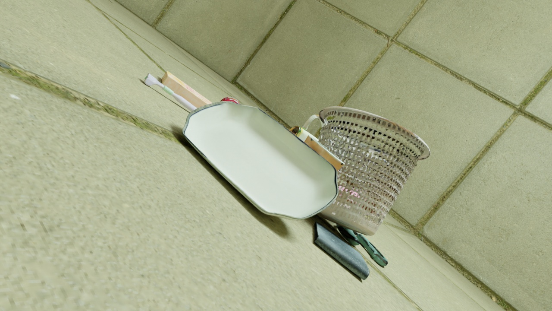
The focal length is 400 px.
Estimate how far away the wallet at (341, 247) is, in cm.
65.2
